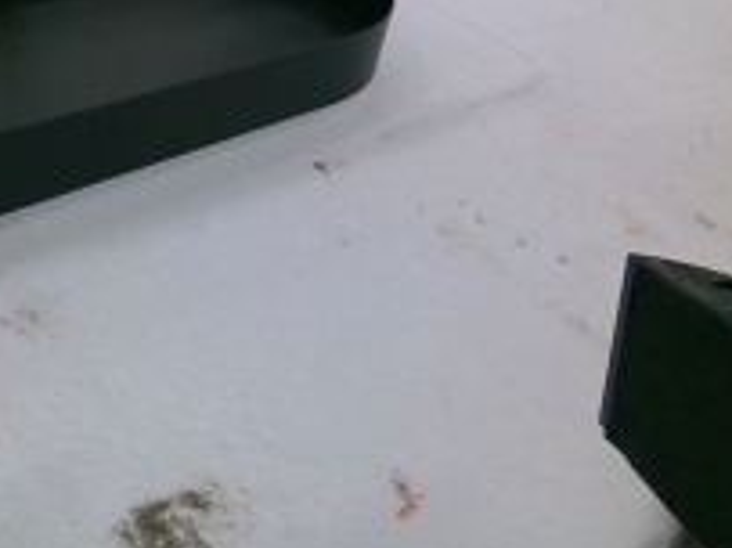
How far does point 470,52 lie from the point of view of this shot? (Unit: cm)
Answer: 40.2 centimetres
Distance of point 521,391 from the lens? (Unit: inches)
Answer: 9.0 inches
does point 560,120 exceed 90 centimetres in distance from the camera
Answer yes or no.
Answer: no
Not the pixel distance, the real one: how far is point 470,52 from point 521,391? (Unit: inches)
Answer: 8.8 inches
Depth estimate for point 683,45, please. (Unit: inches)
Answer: 18.5 inches
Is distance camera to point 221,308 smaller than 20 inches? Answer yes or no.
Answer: yes
